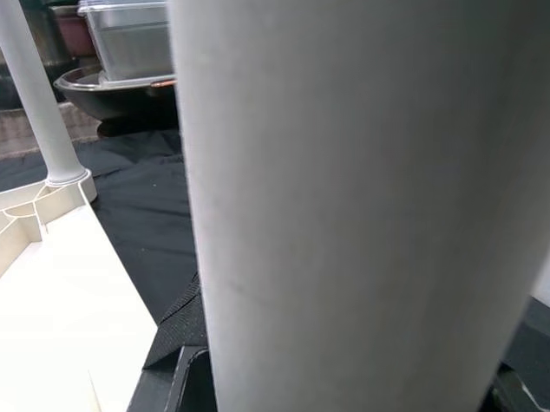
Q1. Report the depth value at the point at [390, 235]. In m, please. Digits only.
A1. 0.044

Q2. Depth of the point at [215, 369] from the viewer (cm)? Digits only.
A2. 6.4

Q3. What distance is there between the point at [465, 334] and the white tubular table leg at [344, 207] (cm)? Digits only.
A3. 2.9

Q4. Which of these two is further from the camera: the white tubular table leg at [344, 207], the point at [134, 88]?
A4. point at [134, 88]

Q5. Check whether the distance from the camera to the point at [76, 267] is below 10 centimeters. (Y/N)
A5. N.

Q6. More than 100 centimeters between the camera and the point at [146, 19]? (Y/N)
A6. N.

